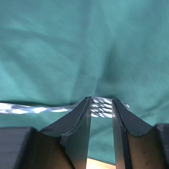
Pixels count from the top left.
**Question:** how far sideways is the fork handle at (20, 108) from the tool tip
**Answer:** left 93 mm

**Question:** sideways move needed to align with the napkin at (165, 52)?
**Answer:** right 68 mm

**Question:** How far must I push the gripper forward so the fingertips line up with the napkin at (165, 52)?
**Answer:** 45 mm

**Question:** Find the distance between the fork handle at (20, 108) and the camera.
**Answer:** 174 mm

